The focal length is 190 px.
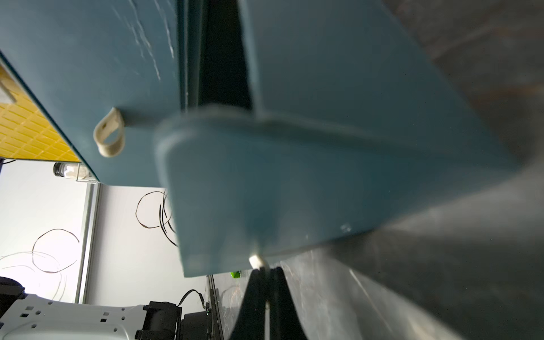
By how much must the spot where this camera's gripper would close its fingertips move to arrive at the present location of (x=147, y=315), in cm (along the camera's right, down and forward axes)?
(-25.1, 23.6, 30.3)

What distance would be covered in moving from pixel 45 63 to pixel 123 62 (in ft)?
0.106

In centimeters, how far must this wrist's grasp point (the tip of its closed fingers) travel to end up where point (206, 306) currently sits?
49.5

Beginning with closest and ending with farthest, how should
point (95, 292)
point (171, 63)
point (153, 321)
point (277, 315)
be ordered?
point (277, 315)
point (171, 63)
point (153, 321)
point (95, 292)

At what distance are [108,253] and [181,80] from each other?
0.793 meters

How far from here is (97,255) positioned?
63.3cm

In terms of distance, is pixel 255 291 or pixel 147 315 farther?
pixel 147 315

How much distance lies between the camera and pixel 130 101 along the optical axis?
0.355 ft

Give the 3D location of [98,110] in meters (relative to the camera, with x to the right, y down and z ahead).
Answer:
(-0.098, -0.032, 0.110)

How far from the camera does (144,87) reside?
102mm

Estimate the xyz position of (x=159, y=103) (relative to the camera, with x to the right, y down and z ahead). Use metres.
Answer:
(-0.063, -0.036, 0.112)

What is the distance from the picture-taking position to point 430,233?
5.8 cm

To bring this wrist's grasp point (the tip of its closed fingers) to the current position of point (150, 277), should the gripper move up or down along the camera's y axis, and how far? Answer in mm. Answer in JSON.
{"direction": "down", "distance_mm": 312}

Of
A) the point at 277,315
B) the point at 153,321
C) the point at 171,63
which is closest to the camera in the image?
the point at 277,315

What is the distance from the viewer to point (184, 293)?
0.720 meters

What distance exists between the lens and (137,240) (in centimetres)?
67.3

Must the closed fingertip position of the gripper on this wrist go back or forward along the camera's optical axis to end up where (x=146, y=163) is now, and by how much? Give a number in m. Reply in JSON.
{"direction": "forward", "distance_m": 0.067}

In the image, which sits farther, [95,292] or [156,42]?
[95,292]

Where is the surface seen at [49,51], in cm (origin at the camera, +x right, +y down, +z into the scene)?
(-9.2, -4.7, 8.1)

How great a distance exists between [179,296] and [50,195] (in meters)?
0.526

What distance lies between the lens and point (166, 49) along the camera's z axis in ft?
0.285

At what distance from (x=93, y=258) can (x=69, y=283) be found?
0.297 ft

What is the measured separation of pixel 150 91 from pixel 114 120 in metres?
0.028

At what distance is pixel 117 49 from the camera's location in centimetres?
8.4

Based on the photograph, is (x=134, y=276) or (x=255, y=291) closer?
(x=255, y=291)

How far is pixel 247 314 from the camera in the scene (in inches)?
2.54
